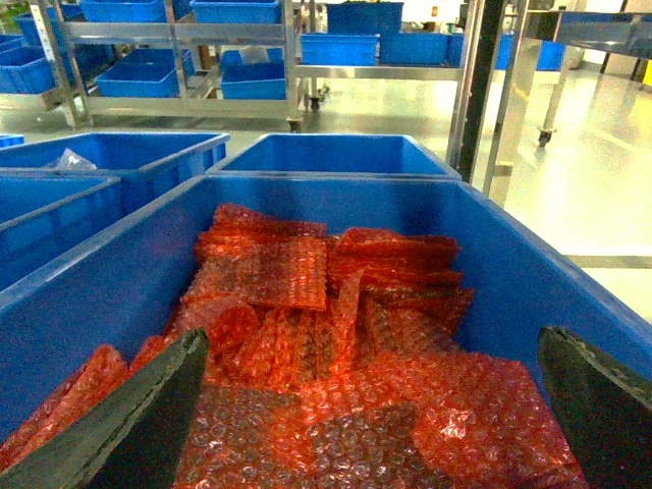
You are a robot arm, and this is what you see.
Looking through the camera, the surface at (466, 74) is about 0.745 metres away.
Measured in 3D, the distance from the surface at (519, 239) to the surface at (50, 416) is 0.353 metres.
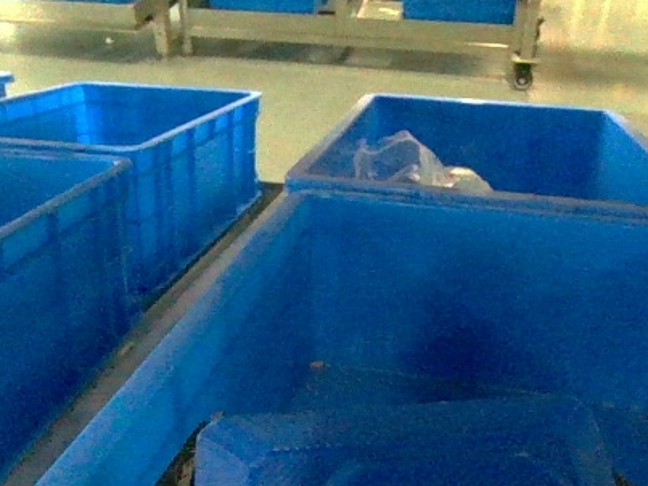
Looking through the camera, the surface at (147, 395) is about 0.264 metres away.
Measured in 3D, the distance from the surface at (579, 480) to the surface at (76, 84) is 1.100 metres.
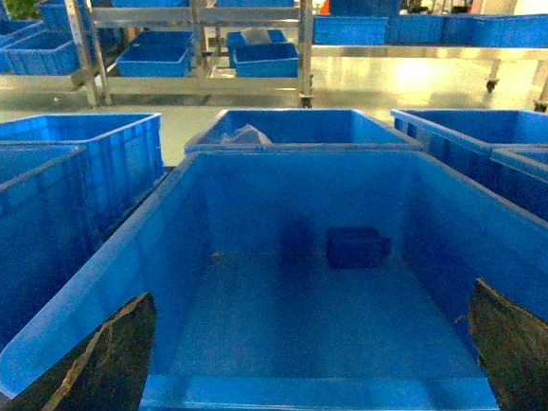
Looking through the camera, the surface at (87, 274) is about 0.225 metres away.
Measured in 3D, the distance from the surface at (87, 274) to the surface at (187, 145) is 0.366 metres.
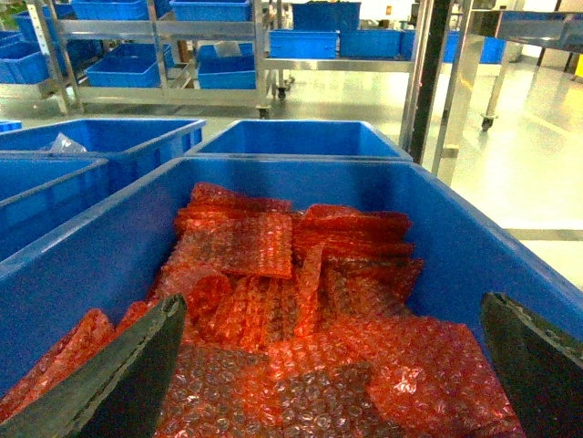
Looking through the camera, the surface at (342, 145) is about 0.974 metres away.
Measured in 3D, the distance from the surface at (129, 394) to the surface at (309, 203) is 0.488 metres.
